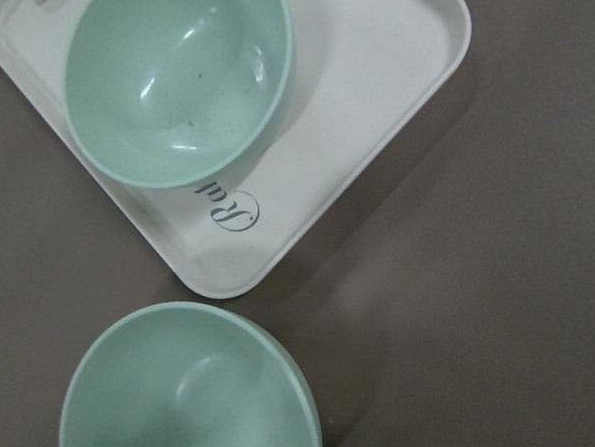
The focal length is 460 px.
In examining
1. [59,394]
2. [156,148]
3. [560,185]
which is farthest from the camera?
[59,394]

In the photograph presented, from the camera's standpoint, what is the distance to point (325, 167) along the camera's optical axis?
261mm

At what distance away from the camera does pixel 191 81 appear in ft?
0.935

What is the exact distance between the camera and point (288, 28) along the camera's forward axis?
212mm

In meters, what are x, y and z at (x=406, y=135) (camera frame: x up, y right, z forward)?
(0.048, 0.060, 0.251)

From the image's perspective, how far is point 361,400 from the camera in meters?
0.243

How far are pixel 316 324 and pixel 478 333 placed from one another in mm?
84

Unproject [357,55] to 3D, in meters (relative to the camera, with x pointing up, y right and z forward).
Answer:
(0.097, 0.034, 0.262)

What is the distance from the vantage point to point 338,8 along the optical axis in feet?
0.882

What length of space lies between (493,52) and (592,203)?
0.093 meters

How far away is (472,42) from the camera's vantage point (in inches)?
9.65

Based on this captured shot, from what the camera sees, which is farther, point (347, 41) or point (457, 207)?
point (347, 41)

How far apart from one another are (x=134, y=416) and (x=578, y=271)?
0.789 feet

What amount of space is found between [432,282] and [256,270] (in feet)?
0.320

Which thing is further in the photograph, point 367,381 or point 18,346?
point 18,346

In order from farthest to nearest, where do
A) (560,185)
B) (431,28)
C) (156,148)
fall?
(156,148) → (431,28) → (560,185)

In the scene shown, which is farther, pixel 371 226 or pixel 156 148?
pixel 156 148

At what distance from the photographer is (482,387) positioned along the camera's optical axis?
0.227m

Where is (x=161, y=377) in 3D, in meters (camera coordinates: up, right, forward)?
(-0.085, -0.075, 0.257)

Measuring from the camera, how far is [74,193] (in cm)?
31.3

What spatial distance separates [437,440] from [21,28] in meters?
0.393

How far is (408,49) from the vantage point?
254mm

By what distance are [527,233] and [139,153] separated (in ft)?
0.701
